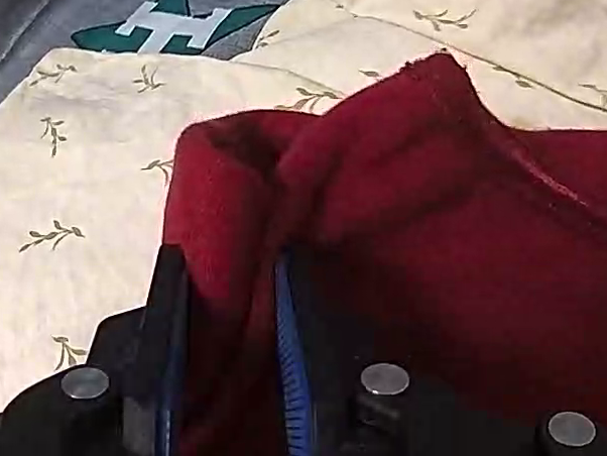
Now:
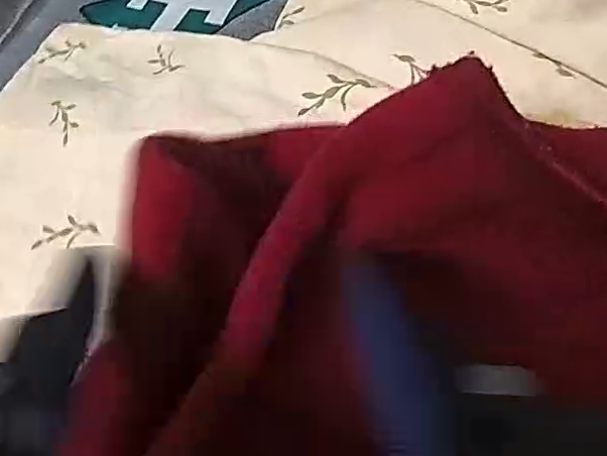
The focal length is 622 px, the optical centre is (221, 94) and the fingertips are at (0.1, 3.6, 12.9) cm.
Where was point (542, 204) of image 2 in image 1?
[506, 201]
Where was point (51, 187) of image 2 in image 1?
[39, 195]
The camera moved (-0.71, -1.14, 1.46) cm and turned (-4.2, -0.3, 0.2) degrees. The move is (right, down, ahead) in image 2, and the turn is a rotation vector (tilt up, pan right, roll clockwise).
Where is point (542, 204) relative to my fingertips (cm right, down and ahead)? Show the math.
In image 1: (506, 201)
Lens distortion: too large to triangulate
Depth by eye ≈ 13.0 cm
Right of the camera ≈ 7.5 cm
Down from the camera ≈ 2.6 cm
Offset = (right, down, depth) - fingertips = (7.5, 2.6, 13.0) - (0.1, 3.6, 12.9) = (7.4, -1.0, 0.1) cm
Would the fingertips close on that exact spot? no
